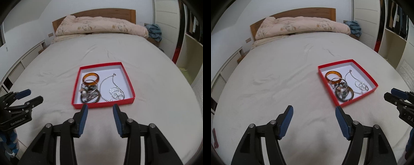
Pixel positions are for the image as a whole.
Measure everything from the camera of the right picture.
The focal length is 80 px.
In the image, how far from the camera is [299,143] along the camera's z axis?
0.180 meters

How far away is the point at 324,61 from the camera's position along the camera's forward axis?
43.4 cm

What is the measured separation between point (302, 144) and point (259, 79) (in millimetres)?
405

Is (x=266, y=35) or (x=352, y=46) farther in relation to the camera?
(x=266, y=35)

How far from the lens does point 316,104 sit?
26.3cm

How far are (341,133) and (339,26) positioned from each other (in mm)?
1364

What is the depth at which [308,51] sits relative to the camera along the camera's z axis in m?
0.534

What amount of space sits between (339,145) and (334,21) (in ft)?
4.958

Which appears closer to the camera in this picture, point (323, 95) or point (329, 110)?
point (329, 110)

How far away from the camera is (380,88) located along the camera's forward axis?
28.2 centimetres

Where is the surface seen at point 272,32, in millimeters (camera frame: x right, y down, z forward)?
(-662, -851, 879)

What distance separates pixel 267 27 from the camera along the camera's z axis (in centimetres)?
86.5

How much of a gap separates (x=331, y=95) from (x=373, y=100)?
183mm

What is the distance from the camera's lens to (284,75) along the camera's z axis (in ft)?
1.213

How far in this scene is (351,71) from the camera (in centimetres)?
35.6

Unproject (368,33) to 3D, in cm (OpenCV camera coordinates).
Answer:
(105.8, -104.1, 98.7)

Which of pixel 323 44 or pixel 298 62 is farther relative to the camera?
pixel 323 44
